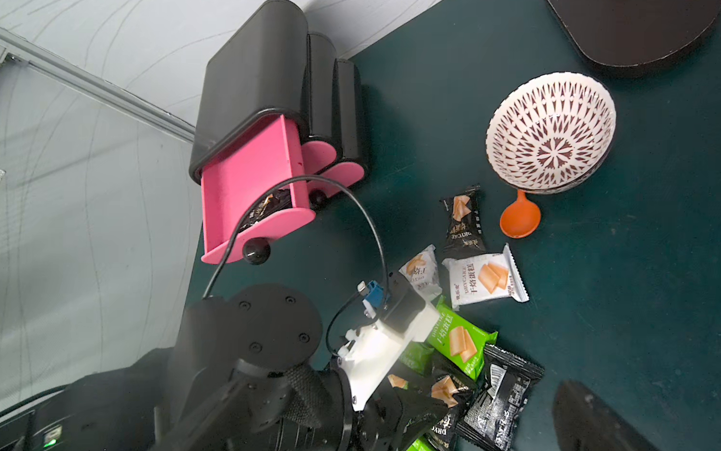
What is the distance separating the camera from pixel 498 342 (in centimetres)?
31.8

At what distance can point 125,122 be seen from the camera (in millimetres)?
764

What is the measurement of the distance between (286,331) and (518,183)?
0.249 m

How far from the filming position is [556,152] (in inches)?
12.56

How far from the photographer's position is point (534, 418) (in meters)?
0.276

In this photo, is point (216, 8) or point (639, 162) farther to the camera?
point (216, 8)

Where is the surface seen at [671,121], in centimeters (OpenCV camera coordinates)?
(29.4, -9.1, 27.4)

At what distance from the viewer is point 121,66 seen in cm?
68.1

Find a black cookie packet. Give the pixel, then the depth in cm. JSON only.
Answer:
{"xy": [447, 420], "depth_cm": 31.8}

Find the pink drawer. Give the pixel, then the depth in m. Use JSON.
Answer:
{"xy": [250, 180], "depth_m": 0.449}

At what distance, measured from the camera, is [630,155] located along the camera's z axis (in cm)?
28.8

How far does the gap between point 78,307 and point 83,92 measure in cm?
39.7

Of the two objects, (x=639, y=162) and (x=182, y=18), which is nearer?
(x=639, y=162)

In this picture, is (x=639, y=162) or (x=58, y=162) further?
(x=58, y=162)

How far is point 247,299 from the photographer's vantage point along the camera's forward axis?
0.206 meters

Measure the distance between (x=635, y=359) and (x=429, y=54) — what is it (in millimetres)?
451

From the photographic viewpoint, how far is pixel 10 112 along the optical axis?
639mm

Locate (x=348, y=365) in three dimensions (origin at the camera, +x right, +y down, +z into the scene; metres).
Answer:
(-0.008, 0.103, 0.260)

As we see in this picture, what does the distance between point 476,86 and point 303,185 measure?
262mm
